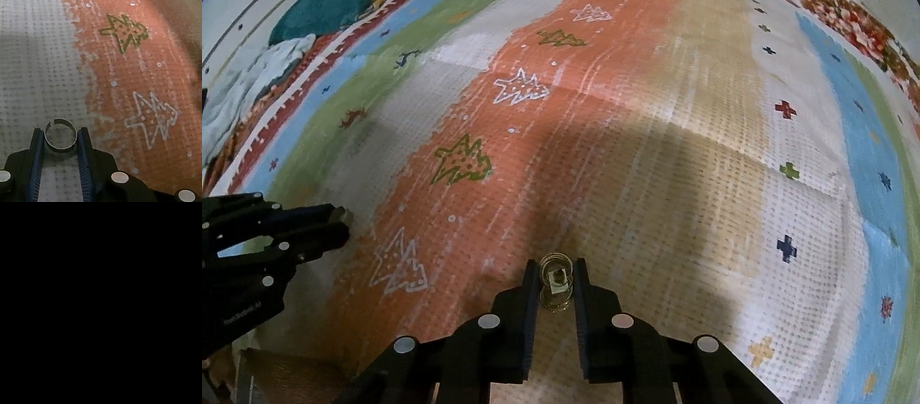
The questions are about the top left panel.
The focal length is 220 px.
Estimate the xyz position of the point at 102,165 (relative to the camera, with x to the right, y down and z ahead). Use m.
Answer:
(0.001, 0.027, 0.091)

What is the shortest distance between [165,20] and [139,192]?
0.16 metres

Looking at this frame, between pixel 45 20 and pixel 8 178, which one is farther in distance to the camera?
pixel 45 20

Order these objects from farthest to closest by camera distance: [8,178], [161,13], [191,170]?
[161,13] > [191,170] > [8,178]

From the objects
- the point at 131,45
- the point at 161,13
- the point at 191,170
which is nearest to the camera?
the point at 191,170

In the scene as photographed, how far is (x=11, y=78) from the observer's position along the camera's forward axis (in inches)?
5.17

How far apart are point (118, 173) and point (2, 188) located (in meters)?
0.04

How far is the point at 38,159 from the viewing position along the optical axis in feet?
0.31

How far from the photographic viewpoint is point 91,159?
9.3 cm

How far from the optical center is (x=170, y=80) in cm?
16.2

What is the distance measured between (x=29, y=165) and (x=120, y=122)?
0.07 meters

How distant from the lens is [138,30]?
0.17 meters

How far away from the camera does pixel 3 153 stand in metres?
0.11

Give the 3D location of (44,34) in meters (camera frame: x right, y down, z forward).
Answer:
(-0.040, -0.047, 0.149)

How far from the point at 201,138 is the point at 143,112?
0.05 metres

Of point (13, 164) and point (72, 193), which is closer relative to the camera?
point (13, 164)

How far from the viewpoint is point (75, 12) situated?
0.536 feet

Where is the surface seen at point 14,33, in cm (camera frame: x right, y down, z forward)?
(-6.1, -4.8, 14.3)

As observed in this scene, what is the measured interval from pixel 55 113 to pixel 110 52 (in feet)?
0.20

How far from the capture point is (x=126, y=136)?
13.8cm

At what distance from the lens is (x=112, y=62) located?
0.507ft

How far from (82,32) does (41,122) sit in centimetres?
7.4

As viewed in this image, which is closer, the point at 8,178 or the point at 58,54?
the point at 8,178
